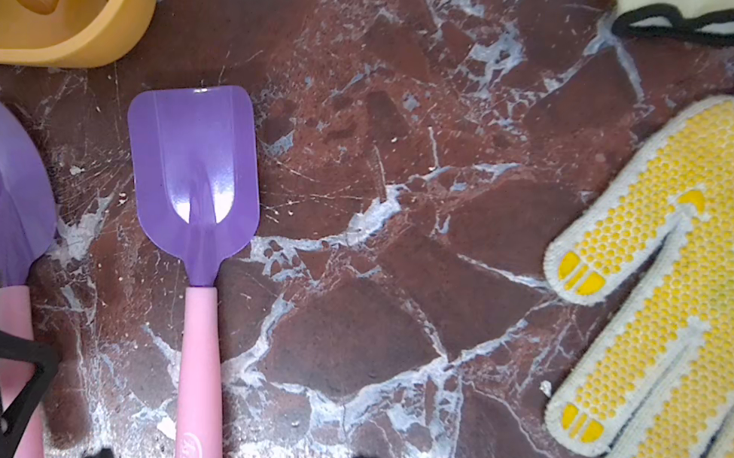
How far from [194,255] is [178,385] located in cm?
7.2

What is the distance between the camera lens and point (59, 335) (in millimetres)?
270

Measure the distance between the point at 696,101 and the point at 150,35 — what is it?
280 mm

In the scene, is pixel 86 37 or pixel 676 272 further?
pixel 676 272

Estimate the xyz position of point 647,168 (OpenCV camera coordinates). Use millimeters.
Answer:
(127, -29, 286)

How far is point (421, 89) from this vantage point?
0.282m

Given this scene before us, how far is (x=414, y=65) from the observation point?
281mm

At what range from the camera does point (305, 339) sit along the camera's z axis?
28.4cm

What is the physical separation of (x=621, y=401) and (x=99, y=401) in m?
0.271

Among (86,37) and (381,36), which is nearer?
(86,37)

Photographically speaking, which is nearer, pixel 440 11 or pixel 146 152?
pixel 146 152

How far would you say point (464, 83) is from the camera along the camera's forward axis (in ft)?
0.931

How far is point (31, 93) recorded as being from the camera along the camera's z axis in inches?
10.22

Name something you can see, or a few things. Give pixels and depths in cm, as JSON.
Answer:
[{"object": "square-bladed purple shovel", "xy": [197, 234], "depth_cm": 26.7}]

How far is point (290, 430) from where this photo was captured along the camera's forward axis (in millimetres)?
286

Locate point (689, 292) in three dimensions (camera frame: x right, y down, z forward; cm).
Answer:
(14.3, 2.6, 29.1)

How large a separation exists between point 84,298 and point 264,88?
0.510ft

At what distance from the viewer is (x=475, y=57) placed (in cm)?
28.4
